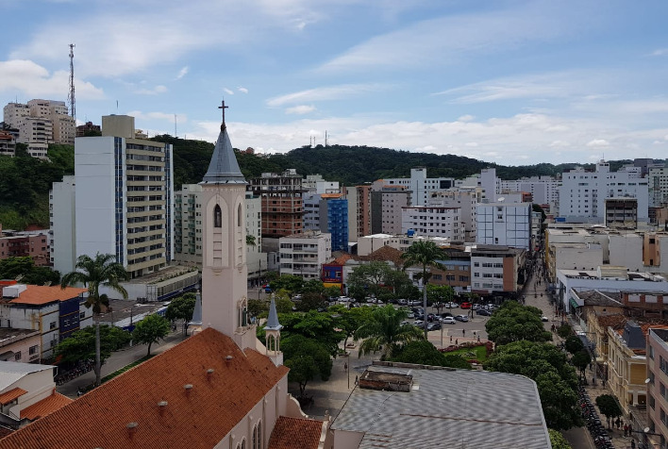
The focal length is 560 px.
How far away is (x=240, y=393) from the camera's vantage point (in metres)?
25.1

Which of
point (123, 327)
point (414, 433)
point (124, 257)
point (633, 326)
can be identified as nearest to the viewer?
point (414, 433)

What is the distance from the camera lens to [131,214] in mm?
77188

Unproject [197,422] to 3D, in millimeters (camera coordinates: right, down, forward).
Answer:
(-5139, 7451, 21156)

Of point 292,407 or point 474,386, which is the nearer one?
point 474,386

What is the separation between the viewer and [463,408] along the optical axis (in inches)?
864

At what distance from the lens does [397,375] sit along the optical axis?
25.6 meters

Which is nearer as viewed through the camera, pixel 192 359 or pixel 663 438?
pixel 192 359

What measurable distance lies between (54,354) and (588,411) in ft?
139

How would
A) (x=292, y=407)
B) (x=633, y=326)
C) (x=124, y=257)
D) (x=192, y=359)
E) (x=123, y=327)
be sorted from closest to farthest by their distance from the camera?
(x=192, y=359)
(x=292, y=407)
(x=633, y=326)
(x=123, y=327)
(x=124, y=257)

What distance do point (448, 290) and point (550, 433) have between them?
48.9 m

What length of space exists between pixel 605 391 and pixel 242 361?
32243 millimetres

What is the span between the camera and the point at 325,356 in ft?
140

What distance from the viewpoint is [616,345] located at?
4288 centimetres

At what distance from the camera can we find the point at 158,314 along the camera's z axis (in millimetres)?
59688

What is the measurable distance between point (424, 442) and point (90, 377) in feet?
125

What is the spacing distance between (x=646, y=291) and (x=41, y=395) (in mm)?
57184

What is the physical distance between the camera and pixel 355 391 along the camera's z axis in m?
24.2

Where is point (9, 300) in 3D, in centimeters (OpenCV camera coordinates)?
(-2779, 651, 4812)

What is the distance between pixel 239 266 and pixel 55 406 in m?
15.7

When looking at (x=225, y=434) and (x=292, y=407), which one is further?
(x=292, y=407)

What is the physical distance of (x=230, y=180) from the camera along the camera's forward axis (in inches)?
1169

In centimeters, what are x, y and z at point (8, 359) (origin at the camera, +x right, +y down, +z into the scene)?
(-2568, 1067, 4422)
